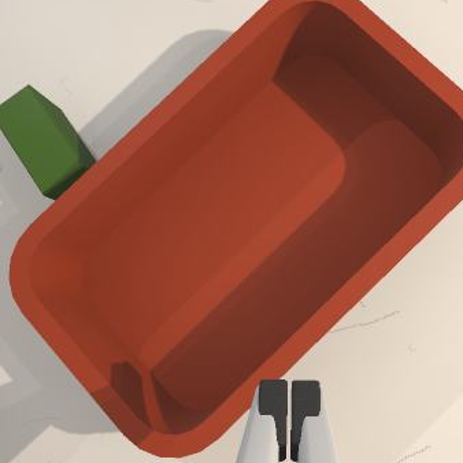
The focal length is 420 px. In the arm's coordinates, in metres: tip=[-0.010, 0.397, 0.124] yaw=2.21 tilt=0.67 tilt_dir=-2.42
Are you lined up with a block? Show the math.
Block: pixel (43, 141)
Where the gripper would land if lowered straight down: (299, 358)
Offset right in the image ≈ -0.101 m
Offset up in the image ≈ 0.082 m
Image right, in the arm's axes = (cos(yaw), sin(yaw)) = (cos(2.21), sin(2.21)) = (-0.597, 0.803)
Image up, in the arm's axes = (-sin(yaw), cos(yaw)) = (-0.803, -0.597)
Move = offset right × image right + offset up × image up = -0.101 × (-0.597, 0.803) + 0.082 × (-0.803, -0.597) = (-0.006, -0.130) m
New position = tip + move = (-0.010, 0.397) + (-0.006, -0.130) = (-0.016, 0.267) m
Length of the move = √((-0.006)² + (-0.130)²) = 0.130 m
Lined up (within 0.02 m)? 0.130 ≥ 0.02, so no
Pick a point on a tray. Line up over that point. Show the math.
Tray: pixel (247, 215)
Where the gripper would land if lowered straight down: (299, 358)
Offset right in the image ≈ -0.023 m
Offset up in the image ≈ 0.058 m
Image right, in the arm's axes = (cos(yaw), sin(yaw)) = (cos(2.21), sin(2.21)) = (-0.597, 0.803)
Image up, in the arm's axes = (-sin(yaw), cos(yaw)) = (-0.803, -0.597)
Move = offset right × image right + offset up × image up = -0.023 × (-0.597, 0.803) + 0.058 × (-0.803, -0.597) = (-0.033, -0.053) m
New position = tip + move = (-0.010, 0.397) + (-0.033, -0.053) = (-0.043, 0.344) m
Length of the move = √((-0.033)² + (-0.053)²) = 0.062 m
Lined up before moving (within 0.02 m)? 0.062 ≥ 0.02, so no
